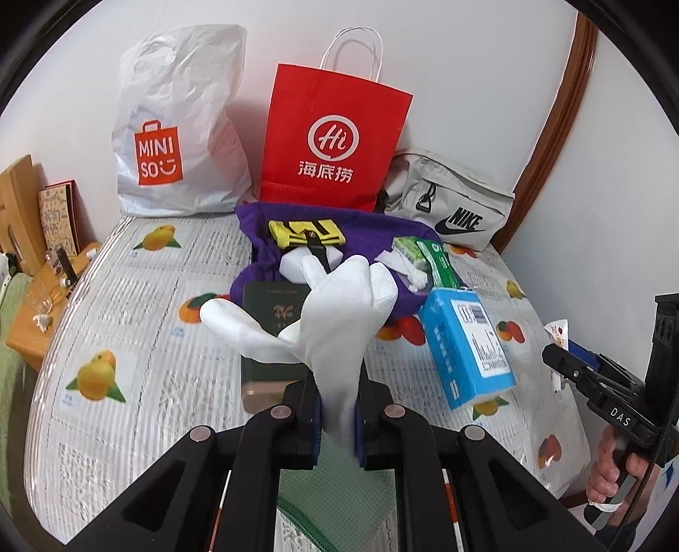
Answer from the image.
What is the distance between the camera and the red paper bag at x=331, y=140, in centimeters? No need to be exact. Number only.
38
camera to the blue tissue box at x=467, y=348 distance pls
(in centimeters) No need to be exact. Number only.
28
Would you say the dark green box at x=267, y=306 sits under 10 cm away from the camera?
No.
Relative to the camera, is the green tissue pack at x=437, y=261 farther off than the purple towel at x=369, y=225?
No.
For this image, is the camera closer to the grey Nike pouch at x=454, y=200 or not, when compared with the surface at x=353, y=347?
No.
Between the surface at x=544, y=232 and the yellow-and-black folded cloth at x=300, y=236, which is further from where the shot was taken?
surface at x=544, y=232
